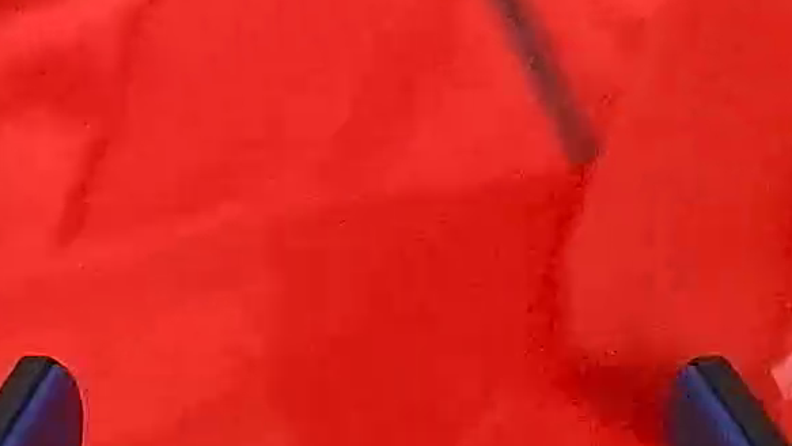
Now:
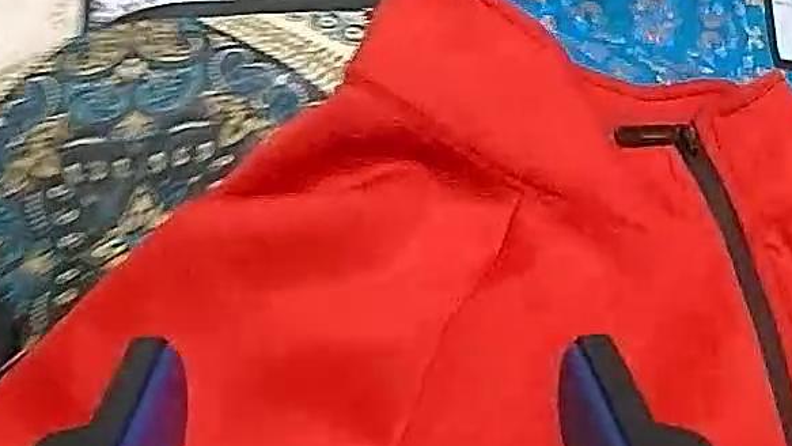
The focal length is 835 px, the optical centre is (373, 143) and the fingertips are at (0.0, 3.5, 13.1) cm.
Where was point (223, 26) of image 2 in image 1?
out of view
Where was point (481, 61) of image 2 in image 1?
out of view
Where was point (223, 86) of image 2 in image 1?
out of view
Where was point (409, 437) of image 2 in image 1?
[123, 113]
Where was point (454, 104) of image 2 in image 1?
out of view
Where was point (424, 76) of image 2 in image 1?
out of view
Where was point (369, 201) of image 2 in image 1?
out of view
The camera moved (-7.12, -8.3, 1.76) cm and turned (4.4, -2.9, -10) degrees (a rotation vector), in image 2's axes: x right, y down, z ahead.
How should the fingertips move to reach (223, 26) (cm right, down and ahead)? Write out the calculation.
In image 1: out of view, so can't triangulate
Depth by eye ~ 30.1 cm
Right of the camera = (x - centre x) * depth / focal length = (223 - 373) * 30.1 / 835 = -5.4 cm
Down from the camera = (y - centre y) * depth / focal length = (26 - 143) * 30.1 / 835 = -4.2 cm
From the fingertips = (right, down, depth) - fingertips = (-5.4, -4.2, 30.1) - (0.0, 3.5, 13.1) = (-5.4, -7.7, 17.0) cm
Between the fingers? no
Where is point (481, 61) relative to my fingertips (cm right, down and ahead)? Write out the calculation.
In image 1: out of view, so can't triangulate
Depth by eye ~ 27.0 cm
Right of the camera = (x - centre x) * depth / focal length = (481 - 373) * 27.0 / 835 = 3.5 cm
Down from the camera = (y - centre y) * depth / focal length = (61 - 143) * 27.0 / 835 = -2.7 cm
From the fingertips = (right, down, depth) - fingertips = (3.5, -2.7, 27.0) - (0.0, 3.5, 13.1) = (3.5, -6.2, 13.9) cm
Between the fingers? no
